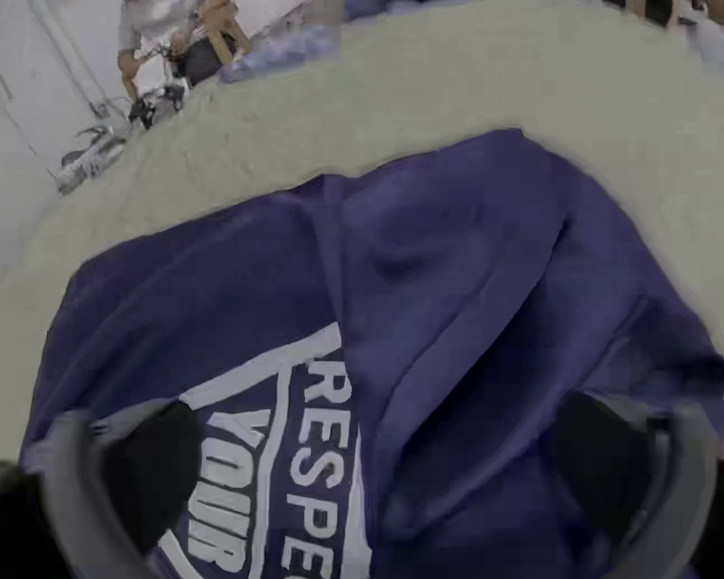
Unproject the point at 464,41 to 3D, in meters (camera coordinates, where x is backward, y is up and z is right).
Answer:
(-0.360, 0.364, 0.152)

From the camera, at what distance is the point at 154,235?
285mm

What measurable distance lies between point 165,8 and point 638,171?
1.59m

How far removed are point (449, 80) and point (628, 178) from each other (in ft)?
0.76

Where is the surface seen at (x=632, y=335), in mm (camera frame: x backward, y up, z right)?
(-120, -28, 132)

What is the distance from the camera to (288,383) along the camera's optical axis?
0.17 metres

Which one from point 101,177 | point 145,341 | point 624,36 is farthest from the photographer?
point 101,177

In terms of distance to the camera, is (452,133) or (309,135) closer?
(452,133)

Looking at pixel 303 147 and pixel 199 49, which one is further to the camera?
pixel 199 49

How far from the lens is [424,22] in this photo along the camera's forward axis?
47.3 cm

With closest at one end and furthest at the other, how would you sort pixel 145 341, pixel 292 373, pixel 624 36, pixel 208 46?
pixel 292 373
pixel 145 341
pixel 624 36
pixel 208 46

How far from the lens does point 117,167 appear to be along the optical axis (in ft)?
1.86

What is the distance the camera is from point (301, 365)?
0.18 meters

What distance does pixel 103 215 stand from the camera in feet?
1.38

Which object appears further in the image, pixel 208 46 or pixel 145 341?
pixel 208 46

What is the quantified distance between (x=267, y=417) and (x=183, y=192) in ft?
1.01

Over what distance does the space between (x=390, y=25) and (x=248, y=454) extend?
2.468ft

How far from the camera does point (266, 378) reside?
0.18 metres

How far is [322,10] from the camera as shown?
1692 millimetres

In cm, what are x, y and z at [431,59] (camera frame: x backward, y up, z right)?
(-35.0, 31.0, 9.3)

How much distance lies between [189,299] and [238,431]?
0.358ft

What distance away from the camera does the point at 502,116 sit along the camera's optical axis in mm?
238

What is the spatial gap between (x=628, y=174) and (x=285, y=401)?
27.0cm
